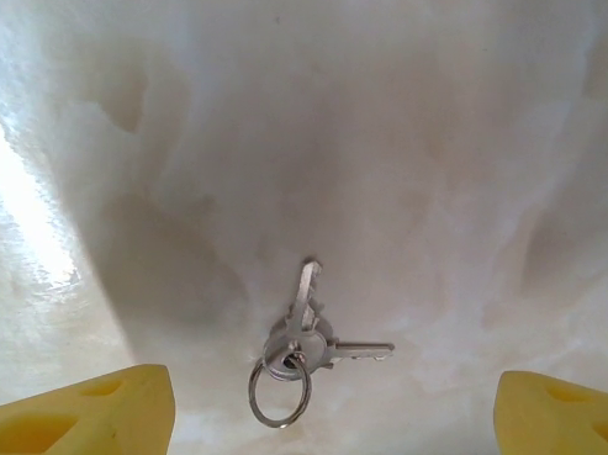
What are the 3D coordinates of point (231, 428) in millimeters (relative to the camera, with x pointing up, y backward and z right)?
(-52, -126, -19)

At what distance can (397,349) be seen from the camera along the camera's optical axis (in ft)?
0.382

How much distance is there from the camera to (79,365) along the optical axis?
0.351 feet

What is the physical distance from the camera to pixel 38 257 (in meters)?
0.090

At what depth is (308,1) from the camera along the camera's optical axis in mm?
70

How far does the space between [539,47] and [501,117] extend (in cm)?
1.3

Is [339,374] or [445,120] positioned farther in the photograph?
[339,374]

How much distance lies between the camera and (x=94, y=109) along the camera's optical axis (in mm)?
76

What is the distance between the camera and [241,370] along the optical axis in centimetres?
11.4

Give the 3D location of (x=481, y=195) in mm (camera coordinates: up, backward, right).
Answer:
(6, -93, 35)

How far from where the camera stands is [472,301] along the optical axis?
11.0cm

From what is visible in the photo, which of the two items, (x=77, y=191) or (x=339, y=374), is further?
(x=339, y=374)

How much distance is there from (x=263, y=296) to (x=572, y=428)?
0.196ft

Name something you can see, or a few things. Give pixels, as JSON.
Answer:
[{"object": "ring", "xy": [307, 390]}]

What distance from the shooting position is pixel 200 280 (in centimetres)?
9.7

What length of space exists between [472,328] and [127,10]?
98 mm

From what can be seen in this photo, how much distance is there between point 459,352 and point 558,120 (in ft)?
0.203

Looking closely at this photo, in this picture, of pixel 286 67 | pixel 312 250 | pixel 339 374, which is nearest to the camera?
pixel 286 67
